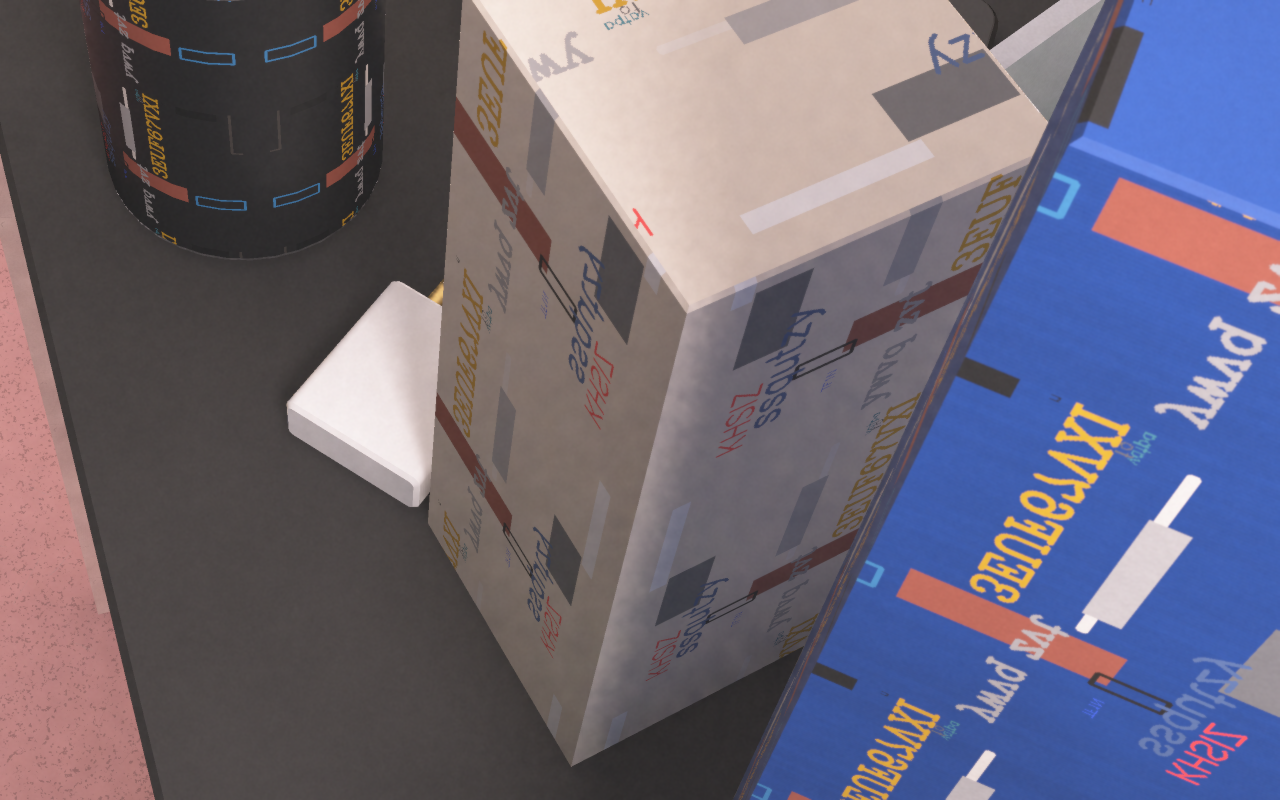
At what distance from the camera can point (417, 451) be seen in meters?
0.50

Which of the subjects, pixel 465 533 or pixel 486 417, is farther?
pixel 465 533

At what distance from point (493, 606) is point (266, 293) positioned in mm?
114

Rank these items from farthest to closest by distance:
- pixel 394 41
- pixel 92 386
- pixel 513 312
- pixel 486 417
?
pixel 394 41 → pixel 92 386 → pixel 486 417 → pixel 513 312

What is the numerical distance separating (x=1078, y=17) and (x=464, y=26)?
0.23m

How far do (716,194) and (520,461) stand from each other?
11.1 cm

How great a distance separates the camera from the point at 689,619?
1.417 feet

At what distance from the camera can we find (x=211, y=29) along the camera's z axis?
454 mm

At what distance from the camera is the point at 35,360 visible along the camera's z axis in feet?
3.42

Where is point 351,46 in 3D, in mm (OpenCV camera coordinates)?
(-69, -85, 483)

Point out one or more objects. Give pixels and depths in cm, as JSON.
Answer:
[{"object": "box", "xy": [695, 320], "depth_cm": 31.2}]

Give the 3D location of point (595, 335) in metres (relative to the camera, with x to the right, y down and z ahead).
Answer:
(-0.008, -0.011, 0.347)

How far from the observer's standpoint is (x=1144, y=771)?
0.829ft

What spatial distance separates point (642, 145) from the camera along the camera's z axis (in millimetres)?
323

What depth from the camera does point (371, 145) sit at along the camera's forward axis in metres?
0.53

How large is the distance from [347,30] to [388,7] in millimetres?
115

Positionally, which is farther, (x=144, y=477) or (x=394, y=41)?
(x=394, y=41)

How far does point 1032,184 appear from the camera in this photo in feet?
0.70
